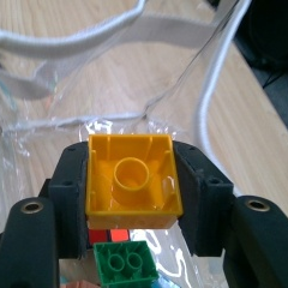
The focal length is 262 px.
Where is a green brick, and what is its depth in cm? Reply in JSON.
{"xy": [126, 263], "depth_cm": 19.9}
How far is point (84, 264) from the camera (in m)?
0.254
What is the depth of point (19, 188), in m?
0.270
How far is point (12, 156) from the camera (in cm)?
28.3
